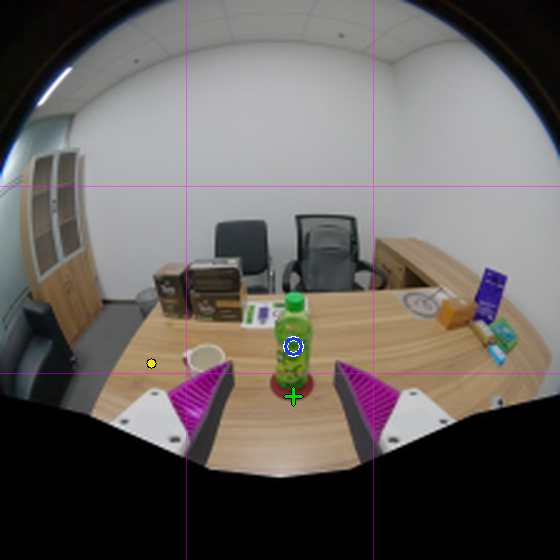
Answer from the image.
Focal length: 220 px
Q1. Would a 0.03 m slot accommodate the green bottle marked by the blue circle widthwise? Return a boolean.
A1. False

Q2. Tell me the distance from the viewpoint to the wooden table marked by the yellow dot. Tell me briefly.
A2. Approximately 0.433 m.

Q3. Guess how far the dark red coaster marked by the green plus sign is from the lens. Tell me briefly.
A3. About 0.378 m from the camera.

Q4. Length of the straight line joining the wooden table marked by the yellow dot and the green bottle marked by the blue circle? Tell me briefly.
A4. approx 0.365 m

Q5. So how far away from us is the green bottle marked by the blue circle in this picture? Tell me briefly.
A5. It's about 0.335 m away.

